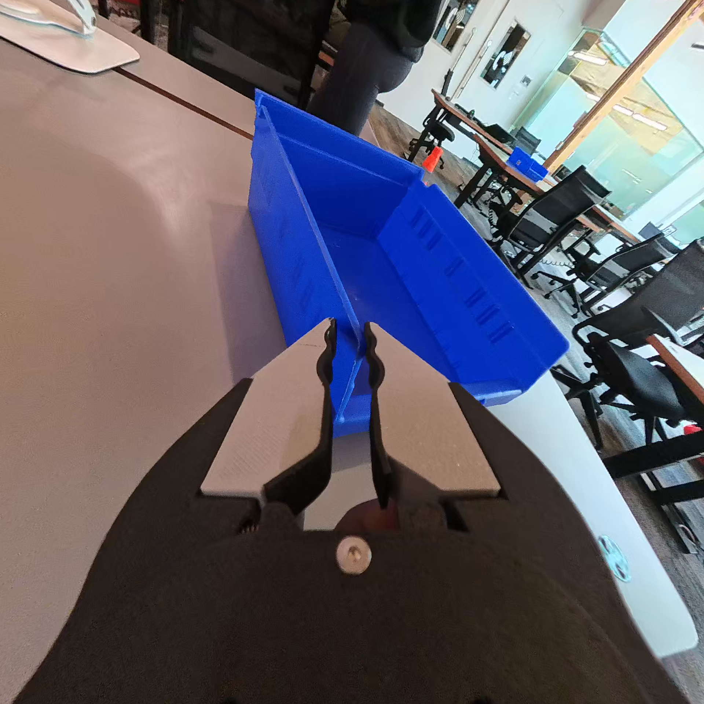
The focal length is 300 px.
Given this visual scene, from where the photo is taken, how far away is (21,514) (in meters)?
0.123

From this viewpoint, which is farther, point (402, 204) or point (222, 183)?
point (402, 204)

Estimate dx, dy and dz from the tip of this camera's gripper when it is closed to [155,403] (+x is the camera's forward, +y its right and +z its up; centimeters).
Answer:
(1.9, -11.4, -4.4)

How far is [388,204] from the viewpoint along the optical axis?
1.234 feet

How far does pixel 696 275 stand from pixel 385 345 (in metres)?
2.289

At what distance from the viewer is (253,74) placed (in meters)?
1.186

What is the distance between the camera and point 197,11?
1073mm

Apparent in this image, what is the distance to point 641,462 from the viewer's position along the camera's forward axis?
1.145 m

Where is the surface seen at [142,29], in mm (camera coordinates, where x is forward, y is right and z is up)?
(1780, -1261, 1946)

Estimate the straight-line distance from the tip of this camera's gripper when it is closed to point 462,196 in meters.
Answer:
3.069

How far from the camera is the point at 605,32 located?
455.2 cm

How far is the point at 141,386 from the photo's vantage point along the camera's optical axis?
0.173 meters

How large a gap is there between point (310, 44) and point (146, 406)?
59.70 inches

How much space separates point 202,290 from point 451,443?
0.226m

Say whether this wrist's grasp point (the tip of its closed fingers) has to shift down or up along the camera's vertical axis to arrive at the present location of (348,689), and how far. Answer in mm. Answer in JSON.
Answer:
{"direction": "down", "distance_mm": 57}

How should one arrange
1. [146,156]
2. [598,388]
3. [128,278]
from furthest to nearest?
1. [598,388]
2. [146,156]
3. [128,278]

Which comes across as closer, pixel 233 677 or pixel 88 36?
pixel 233 677

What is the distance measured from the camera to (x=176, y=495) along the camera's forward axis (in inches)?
2.44

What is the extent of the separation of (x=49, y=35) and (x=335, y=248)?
0.409 m

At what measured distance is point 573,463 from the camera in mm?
328

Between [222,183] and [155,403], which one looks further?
[222,183]

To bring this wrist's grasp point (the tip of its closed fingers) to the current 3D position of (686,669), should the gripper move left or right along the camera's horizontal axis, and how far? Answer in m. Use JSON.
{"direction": "right", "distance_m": 1.340}

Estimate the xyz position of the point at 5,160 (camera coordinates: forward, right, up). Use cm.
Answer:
(22.1, -26.0, 14.3)

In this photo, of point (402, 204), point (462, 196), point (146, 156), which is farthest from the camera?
point (462, 196)

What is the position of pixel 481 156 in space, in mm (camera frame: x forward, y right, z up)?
(2669, 1171, 1768)

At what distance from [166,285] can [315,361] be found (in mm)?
181

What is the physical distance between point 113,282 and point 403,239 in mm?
303
